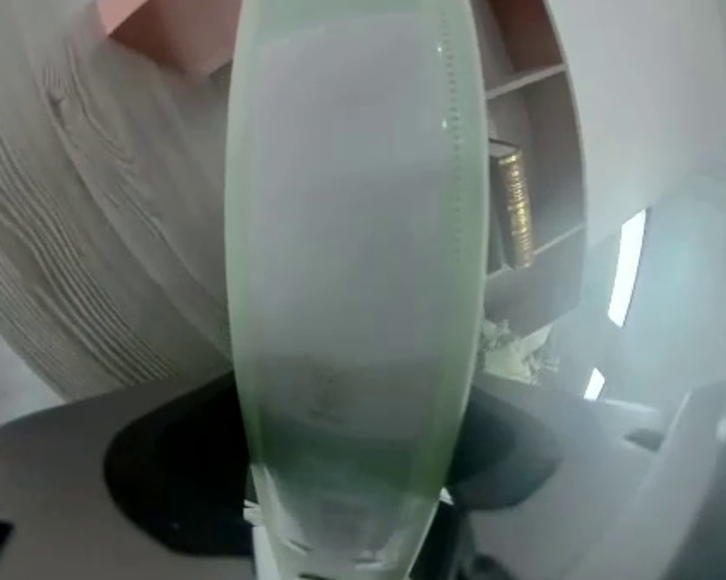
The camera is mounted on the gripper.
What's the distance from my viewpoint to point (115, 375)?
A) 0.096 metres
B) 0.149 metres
A
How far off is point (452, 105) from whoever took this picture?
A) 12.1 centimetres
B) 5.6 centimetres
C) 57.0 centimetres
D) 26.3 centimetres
B
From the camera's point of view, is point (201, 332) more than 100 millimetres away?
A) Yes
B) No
A
